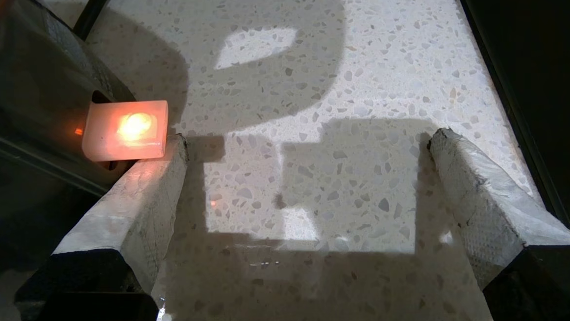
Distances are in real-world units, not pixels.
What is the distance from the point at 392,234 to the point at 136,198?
8.5 cm

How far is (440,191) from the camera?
0.387 ft

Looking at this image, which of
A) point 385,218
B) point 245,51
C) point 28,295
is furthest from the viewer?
point 245,51

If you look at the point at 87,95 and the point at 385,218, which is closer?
the point at 87,95

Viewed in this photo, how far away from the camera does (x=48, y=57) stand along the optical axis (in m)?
0.081

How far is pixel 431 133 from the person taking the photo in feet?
0.414

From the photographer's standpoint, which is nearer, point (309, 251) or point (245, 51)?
point (309, 251)

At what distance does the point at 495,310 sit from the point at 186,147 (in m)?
0.112

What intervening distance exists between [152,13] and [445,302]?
177 mm

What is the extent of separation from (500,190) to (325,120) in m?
0.065

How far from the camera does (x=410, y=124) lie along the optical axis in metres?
0.128

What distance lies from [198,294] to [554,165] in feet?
0.441

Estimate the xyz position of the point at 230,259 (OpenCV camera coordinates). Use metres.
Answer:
(-0.019, 0.035, 0.112)

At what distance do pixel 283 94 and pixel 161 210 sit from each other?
6.8 centimetres

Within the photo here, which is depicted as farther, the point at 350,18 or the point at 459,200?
the point at 350,18

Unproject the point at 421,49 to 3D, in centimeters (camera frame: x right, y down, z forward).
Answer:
(6.0, -4.9, 14.1)

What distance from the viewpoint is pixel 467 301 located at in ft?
0.342

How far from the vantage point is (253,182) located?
122mm

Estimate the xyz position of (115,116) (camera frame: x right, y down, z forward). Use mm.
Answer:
(-50, -13, 94)

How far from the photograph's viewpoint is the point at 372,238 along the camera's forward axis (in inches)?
4.45

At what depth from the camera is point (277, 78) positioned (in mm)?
139

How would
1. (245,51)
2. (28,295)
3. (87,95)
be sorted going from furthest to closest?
1. (245,51)
2. (87,95)
3. (28,295)

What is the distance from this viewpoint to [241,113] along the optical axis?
0.437 feet
